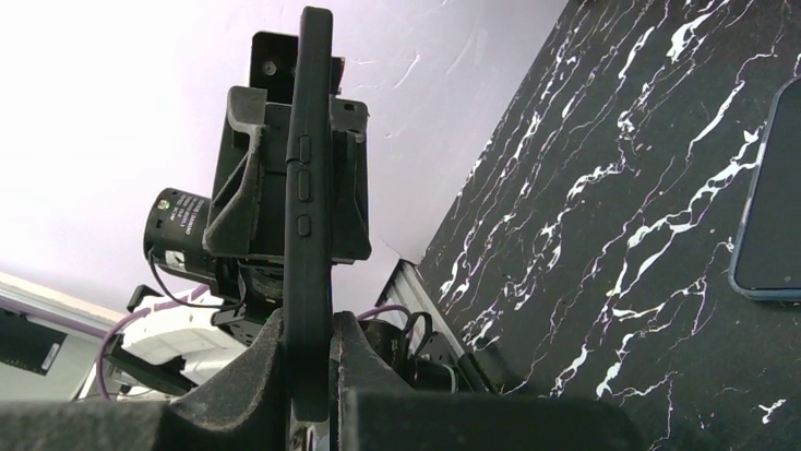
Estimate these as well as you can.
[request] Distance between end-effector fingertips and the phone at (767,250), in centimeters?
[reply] 28.5 centimeters
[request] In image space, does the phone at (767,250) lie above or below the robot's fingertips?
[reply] above
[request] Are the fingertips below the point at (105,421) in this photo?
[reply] no
